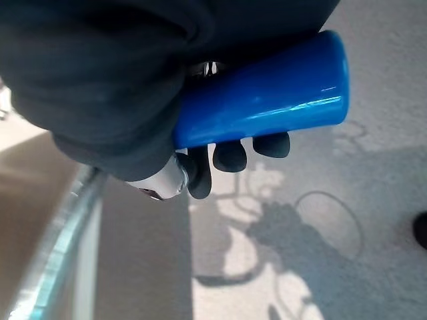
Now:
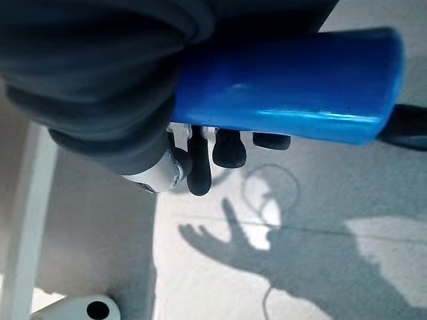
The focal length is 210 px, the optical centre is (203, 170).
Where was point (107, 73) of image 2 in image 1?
on the gripper
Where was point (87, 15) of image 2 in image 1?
on the gripper
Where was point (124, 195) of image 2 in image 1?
out of view
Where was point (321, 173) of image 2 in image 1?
[374, 297]
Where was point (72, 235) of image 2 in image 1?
out of view
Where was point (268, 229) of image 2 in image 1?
out of view
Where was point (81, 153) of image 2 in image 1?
on the gripper
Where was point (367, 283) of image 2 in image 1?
out of view
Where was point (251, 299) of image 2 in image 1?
out of view
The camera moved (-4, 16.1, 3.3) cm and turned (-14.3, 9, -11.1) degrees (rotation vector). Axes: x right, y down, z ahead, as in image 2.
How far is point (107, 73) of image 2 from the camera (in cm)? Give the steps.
Same point in image 1: it moves with the camera, so can't triangulate
Depth by eye ≈ 4.6 cm
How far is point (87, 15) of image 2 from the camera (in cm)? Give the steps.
Same point in image 1: it moves with the camera, so can't triangulate
Depth by eye ≈ 3.8 cm
